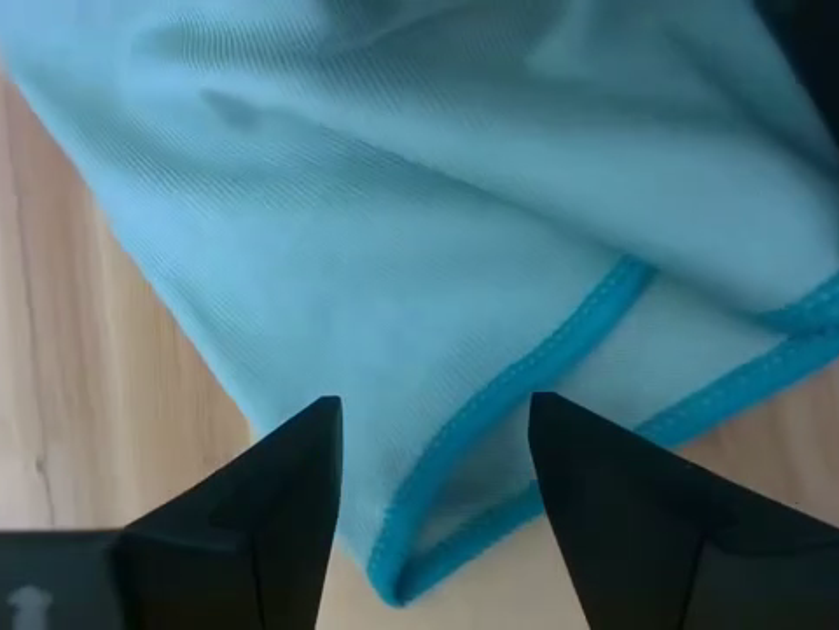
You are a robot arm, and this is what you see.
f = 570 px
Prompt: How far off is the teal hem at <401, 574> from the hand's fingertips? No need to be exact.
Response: about 4 cm

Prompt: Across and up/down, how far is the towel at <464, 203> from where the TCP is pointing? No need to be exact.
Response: right 1 cm, up 4 cm

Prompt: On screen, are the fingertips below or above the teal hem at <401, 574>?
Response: above

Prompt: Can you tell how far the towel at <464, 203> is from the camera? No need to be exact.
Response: about 12 cm

